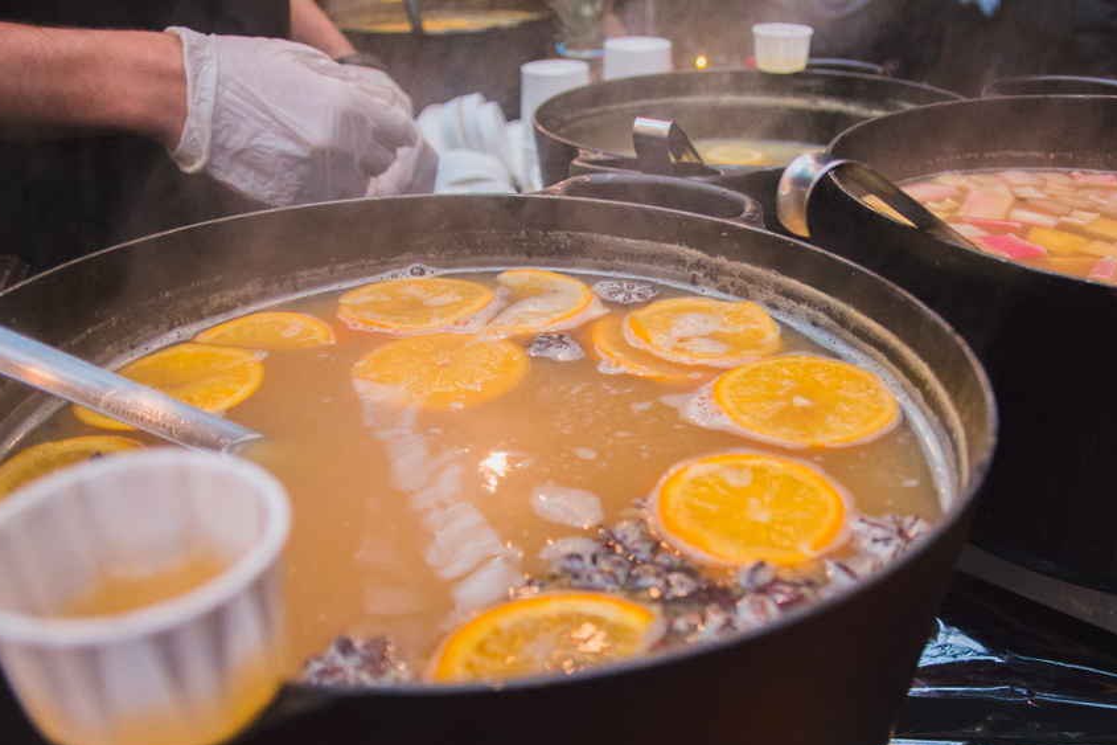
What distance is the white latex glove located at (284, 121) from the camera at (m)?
I'd estimate 0.627 m.
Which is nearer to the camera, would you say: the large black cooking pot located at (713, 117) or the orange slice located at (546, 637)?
The orange slice is nearer.
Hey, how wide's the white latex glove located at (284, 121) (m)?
Somewhere near 0.109 m.
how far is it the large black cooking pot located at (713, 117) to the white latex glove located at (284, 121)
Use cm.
Estimated: 43.0 cm.
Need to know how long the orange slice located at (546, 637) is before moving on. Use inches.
2.8 in end to end.
